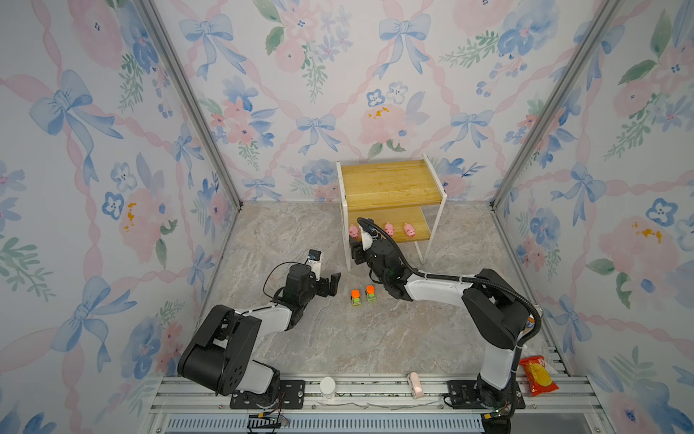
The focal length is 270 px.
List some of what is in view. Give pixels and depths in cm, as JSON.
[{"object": "pink toy pig", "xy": [409, 230], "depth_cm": 89.4}, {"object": "white frame wooden shelf", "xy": [408, 197], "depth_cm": 78.2}]
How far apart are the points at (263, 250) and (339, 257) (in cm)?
30.1
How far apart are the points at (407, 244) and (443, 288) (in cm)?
51.2
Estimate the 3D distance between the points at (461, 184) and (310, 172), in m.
0.657
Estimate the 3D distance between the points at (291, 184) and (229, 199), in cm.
28.5
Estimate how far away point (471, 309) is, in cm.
51.0
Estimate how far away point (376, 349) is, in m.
0.838
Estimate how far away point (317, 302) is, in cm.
93.4
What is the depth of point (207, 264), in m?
1.031
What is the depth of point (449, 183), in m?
1.186
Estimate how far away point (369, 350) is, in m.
0.838
